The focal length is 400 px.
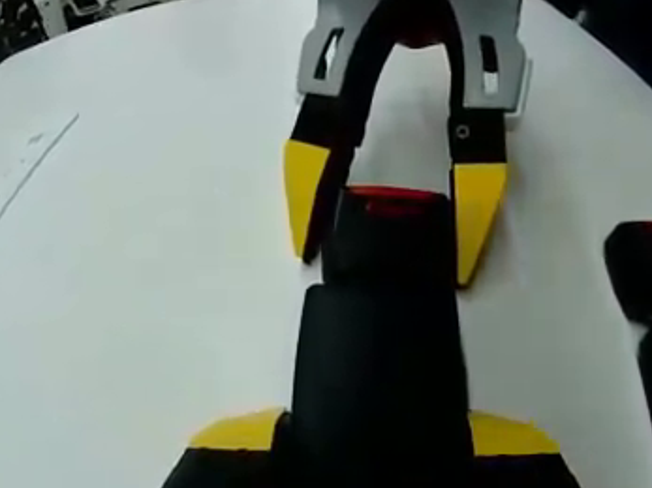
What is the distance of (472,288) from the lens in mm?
158

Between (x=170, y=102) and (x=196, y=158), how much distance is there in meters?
0.10

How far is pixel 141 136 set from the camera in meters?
0.27

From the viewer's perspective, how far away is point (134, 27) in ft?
1.72

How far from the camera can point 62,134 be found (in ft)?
0.96

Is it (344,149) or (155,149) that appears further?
(155,149)

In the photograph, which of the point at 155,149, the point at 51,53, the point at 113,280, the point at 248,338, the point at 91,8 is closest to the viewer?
the point at 248,338

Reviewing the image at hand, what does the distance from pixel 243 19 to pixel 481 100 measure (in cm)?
42.2

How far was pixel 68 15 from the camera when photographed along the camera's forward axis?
8.414ft

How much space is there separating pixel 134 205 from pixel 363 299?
159mm

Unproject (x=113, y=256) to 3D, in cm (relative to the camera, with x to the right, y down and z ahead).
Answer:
(-11.2, 0.7, 18.8)

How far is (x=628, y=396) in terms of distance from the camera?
0.372 ft

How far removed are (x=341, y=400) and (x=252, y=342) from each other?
57mm

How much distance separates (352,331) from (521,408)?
6.9 cm

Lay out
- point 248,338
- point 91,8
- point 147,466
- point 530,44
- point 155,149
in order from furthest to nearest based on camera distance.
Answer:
point 91,8 > point 530,44 > point 155,149 > point 248,338 > point 147,466

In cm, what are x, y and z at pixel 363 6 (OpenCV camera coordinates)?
(1.4, -10.7, 15.5)

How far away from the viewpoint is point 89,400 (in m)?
0.14

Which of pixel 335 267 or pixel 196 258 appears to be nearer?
pixel 335 267

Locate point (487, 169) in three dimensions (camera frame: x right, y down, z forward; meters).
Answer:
(0.061, -0.028, 0.139)

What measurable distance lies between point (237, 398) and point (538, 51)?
40.6 centimetres

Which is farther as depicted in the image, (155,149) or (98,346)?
(155,149)

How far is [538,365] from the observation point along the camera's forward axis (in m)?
0.13

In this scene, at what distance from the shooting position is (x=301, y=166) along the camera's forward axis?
0.531 ft
